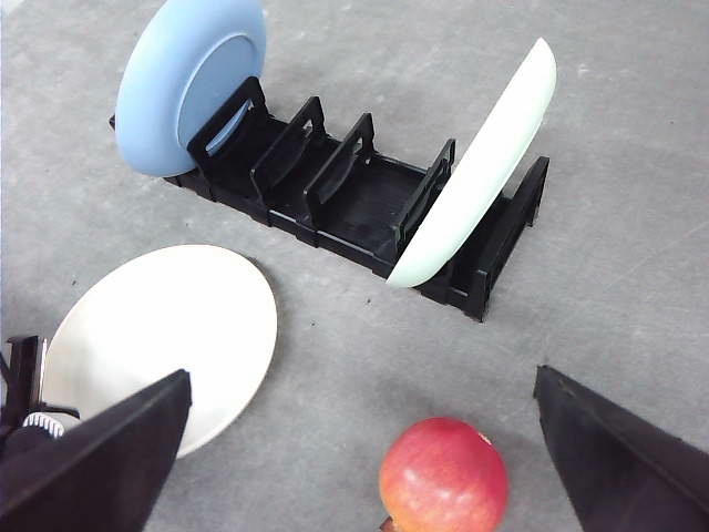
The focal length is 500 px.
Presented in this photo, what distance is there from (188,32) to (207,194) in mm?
176

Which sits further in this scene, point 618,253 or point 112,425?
point 618,253

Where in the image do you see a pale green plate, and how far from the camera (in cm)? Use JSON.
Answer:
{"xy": [478, 167], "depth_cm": 28.8}

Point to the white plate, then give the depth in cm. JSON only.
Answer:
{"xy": [166, 321], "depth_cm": 46.5}

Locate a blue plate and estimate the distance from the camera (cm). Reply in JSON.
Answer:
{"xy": [188, 84], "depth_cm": 41.1}

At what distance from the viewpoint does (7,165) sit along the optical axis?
2.009ft

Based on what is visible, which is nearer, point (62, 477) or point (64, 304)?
point (62, 477)

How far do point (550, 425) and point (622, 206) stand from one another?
394 millimetres

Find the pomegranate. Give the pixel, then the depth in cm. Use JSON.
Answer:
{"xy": [444, 476], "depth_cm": 29.5}

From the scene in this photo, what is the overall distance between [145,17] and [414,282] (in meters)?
0.645

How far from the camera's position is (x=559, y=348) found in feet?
1.296

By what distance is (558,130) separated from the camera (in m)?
0.505

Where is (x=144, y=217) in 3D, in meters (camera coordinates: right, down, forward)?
(-0.233, -0.050, 0.535)

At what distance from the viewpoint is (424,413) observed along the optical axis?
386 mm

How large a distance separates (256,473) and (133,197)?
335mm

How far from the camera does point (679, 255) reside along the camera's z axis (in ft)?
1.371

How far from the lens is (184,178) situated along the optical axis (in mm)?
528

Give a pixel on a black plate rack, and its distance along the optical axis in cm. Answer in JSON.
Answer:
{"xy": [355, 201], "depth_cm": 49.6}

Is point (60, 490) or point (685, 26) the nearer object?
point (60, 490)

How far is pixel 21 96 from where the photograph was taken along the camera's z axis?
68.0cm

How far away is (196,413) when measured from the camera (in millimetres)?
406

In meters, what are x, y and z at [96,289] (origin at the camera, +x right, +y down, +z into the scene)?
(-0.247, 0.023, 0.465)
